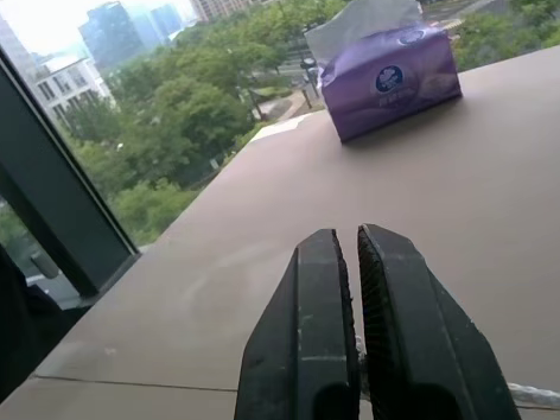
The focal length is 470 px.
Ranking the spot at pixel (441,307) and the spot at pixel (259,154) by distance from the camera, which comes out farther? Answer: The spot at pixel (259,154)
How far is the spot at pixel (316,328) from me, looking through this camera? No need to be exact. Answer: Roughly 7 centimeters
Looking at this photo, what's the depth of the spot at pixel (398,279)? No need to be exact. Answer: Roughly 7 centimeters
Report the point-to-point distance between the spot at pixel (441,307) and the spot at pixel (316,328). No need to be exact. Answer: Roughly 2 centimeters
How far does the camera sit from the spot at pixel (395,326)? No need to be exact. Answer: Roughly 7 centimeters
